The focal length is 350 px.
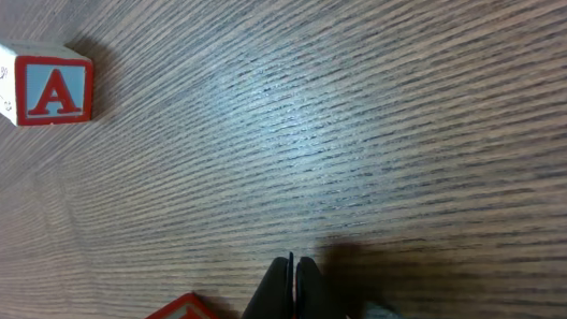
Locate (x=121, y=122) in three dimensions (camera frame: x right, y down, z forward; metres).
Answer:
(-0.070, -0.016, 0.152)

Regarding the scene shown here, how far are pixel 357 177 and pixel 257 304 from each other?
0.041m

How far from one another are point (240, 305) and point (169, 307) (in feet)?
0.090

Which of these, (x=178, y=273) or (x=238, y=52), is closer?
(x=238, y=52)

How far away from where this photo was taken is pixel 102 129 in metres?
0.162

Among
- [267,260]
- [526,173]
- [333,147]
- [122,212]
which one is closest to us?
[526,173]

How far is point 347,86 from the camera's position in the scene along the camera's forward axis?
8.9 cm

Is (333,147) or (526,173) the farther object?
(333,147)

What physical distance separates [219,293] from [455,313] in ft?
0.271

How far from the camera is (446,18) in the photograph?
73 millimetres

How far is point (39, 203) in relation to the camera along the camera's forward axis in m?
0.221

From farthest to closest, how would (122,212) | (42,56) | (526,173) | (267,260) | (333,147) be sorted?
1. (122,212)
2. (42,56)
3. (267,260)
4. (333,147)
5. (526,173)

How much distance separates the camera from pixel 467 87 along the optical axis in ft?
0.239

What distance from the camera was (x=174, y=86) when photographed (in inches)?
5.05

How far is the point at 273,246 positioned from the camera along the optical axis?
11.3cm

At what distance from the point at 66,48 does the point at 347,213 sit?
14.7cm

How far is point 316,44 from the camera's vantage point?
0.302ft

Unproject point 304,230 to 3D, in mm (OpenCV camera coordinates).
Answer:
(6, 21, 105)

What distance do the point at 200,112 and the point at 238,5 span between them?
38 mm

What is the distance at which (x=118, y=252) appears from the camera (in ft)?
0.566

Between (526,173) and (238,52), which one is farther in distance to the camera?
(238,52)

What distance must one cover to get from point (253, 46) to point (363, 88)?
0.038m

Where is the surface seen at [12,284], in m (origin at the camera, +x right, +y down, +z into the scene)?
(-0.210, 0.096, 0.278)
